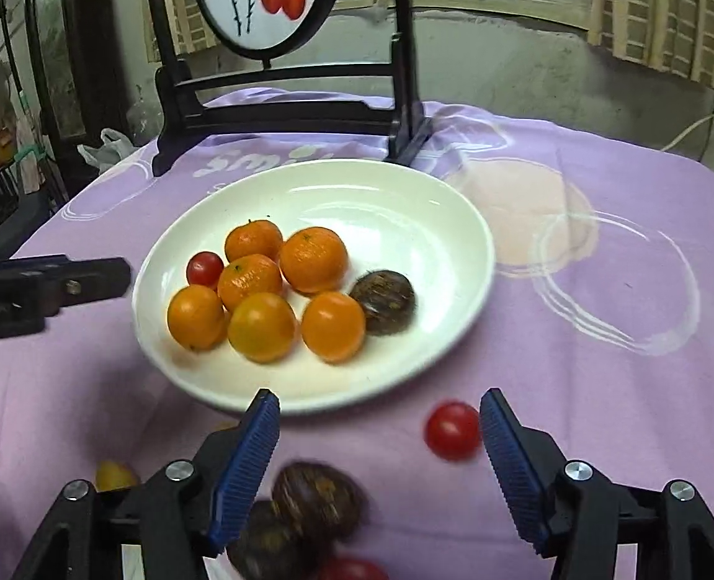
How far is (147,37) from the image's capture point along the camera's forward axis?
887mm

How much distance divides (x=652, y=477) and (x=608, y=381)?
65mm

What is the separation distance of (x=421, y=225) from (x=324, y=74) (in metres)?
0.218

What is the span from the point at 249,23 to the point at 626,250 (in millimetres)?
460

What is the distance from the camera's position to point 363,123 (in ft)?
1.302

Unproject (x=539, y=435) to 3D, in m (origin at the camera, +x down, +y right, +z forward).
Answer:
(0.038, 0.047, 0.086)

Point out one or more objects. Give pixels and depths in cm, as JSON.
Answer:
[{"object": "small yellow fruit", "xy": [115, 476], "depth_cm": 16.0}, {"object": "dark brown fruit", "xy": [382, 300], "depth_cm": 22.2}, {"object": "red tomato", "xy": [206, 270], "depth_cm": 25.7}, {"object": "white plate", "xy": [440, 259], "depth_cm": 26.7}]

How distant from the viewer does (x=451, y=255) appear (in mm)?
264

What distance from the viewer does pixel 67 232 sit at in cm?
38.1

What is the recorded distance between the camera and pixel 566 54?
69.5 cm

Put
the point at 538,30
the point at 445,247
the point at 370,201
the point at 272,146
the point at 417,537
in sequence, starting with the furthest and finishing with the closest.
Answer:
the point at 538,30
the point at 272,146
the point at 370,201
the point at 445,247
the point at 417,537

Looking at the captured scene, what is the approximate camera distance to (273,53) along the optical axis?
1.194 ft

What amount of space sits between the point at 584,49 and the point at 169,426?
1037 millimetres

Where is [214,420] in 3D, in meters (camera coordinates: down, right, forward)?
(0.075, -0.084, 0.203)

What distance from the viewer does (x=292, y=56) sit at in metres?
0.979

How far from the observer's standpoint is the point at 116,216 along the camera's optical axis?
39.3 cm

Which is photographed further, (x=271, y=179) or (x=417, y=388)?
(x=271, y=179)

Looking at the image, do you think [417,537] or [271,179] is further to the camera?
[271,179]
